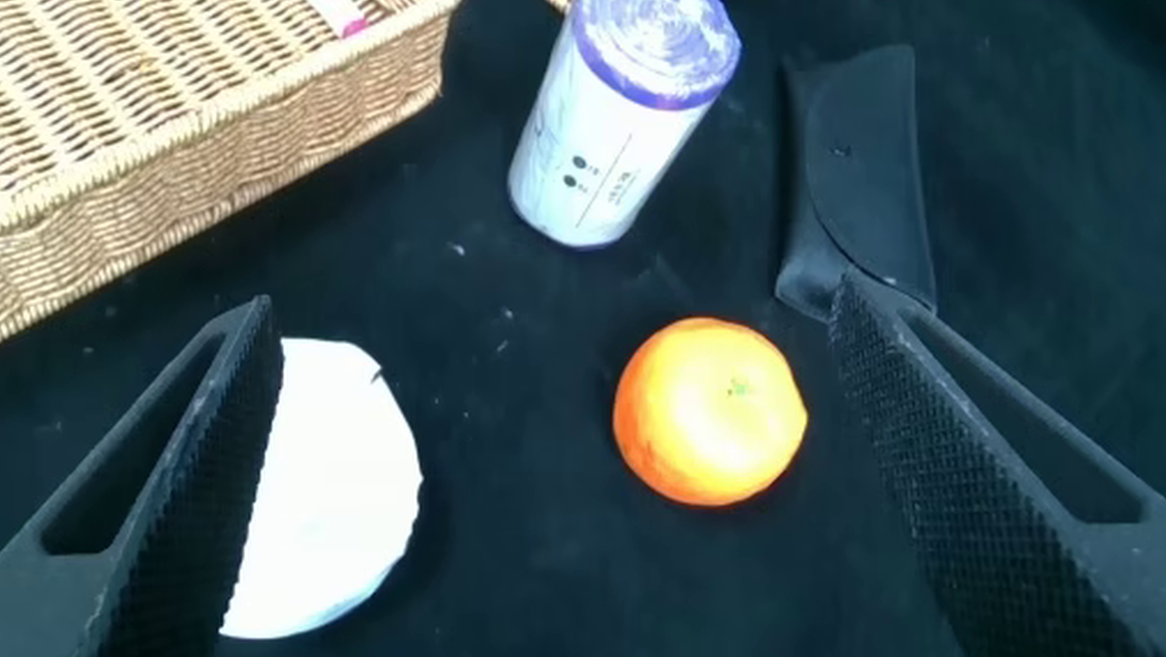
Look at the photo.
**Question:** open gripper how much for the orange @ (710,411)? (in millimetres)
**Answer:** Around 71 mm, I'd say.

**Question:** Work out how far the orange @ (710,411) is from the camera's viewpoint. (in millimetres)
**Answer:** I'd say 280 mm.

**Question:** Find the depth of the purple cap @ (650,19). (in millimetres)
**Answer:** Depth: 264 mm.

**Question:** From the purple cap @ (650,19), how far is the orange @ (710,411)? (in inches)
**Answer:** roughly 5.7 in

